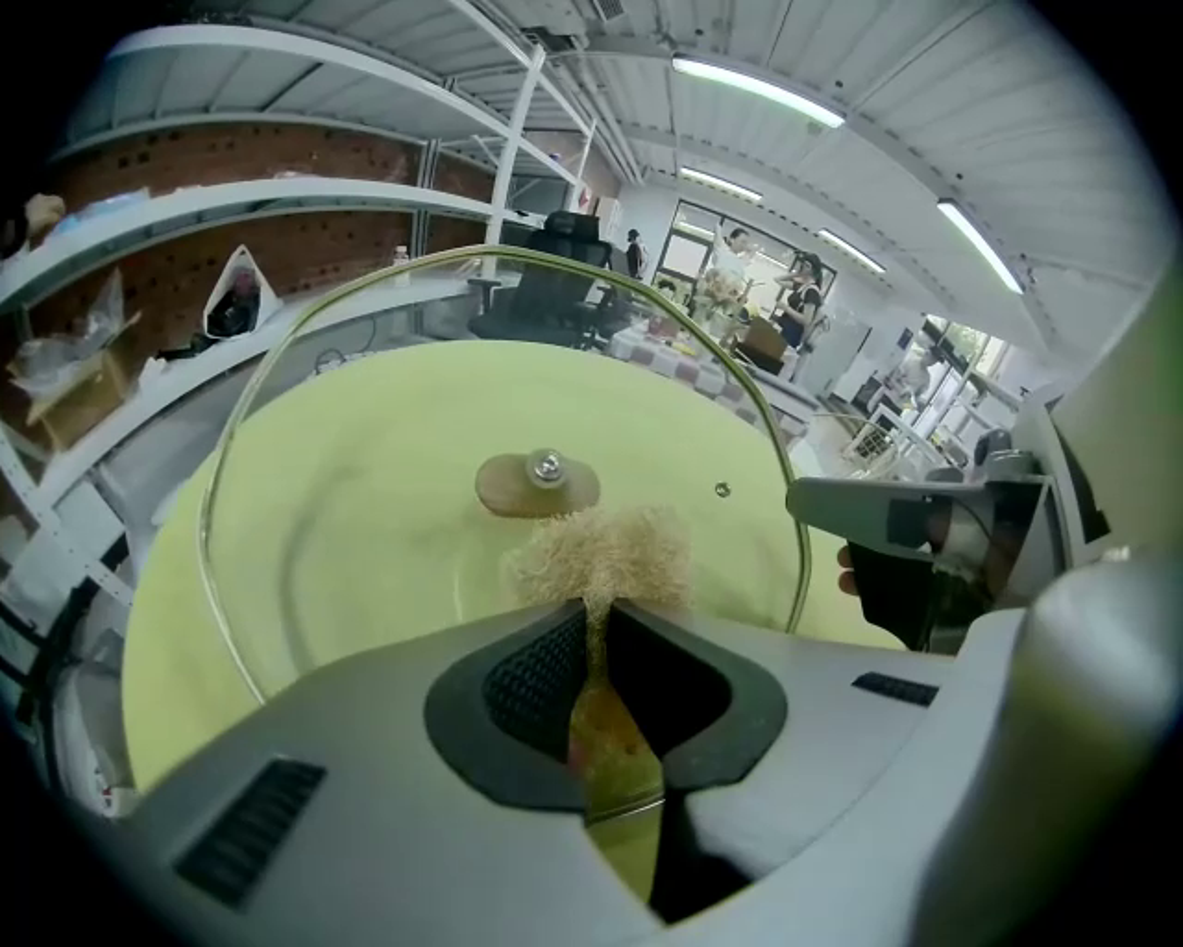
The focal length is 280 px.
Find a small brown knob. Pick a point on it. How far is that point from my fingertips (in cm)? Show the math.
Where the fingertips would meet: at (612, 590), depth ≈ 11.0 cm
Small brown knob: at (536, 483), depth ≈ 13.9 cm
Ahead = object depth - fingertip depth = 13.9 - 11.0 = 2.9 cm
Right of the fingertips ≈ -3.6 cm
Down from the fingertips ≈ -4.3 cm
Distance = sqrt(ahead^2 + right^2 + down^2) = sqrt(2.9^2 + (-3.6)^2 + (-4.3)^2) = 6.3 cm
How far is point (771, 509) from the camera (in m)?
0.24
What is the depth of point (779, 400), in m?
0.69
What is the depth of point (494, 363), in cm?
30.2
